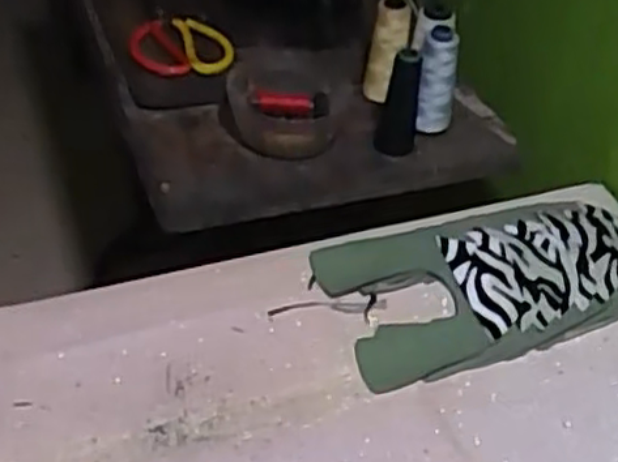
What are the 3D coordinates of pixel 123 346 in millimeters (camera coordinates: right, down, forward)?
(-138, 87, 673)

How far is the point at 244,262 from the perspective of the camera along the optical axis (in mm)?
747

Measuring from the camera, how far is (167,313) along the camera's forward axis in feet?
2.31

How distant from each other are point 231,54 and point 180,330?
0.39 metres

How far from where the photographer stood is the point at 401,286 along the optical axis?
2.402ft

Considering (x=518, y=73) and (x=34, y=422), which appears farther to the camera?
(x=518, y=73)

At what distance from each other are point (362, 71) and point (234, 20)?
0.19m

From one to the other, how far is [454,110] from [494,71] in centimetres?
11.4

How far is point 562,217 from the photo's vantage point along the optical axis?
0.80 meters

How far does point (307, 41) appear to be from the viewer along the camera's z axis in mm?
1085

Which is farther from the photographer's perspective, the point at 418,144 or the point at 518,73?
the point at 518,73

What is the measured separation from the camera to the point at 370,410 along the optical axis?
2.123ft

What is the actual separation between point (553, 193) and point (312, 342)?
306mm

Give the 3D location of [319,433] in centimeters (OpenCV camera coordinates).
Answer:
(0.8, 14.6, 62.9)

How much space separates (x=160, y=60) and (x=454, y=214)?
0.37 meters

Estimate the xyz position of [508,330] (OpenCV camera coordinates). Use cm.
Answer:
(16.3, 8.2, 70.1)

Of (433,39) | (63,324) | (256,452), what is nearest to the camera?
(256,452)

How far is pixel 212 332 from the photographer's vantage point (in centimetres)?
69.2

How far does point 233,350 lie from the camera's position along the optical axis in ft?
2.24

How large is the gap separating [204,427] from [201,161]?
310 millimetres

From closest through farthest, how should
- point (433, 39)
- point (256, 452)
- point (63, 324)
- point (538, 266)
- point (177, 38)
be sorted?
1. point (256, 452)
2. point (63, 324)
3. point (538, 266)
4. point (433, 39)
5. point (177, 38)

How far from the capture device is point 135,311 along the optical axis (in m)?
0.70

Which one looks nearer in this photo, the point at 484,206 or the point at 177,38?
the point at 484,206
